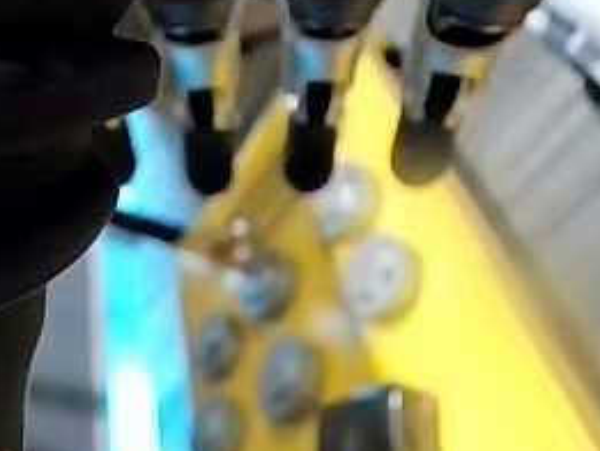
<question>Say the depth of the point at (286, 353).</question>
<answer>Approximately 73.4 centimetres.</answer>
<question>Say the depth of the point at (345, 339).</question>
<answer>Approximately 67.2 centimetres.</answer>
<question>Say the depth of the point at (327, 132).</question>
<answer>Approximately 17.1 centimetres.</answer>
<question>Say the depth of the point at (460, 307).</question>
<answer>Approximately 59.0 centimetres.</answer>
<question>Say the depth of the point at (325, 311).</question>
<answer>Approximately 70.9 centimetres.</answer>
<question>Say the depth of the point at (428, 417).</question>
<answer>Approximately 56.4 centimetres.</answer>
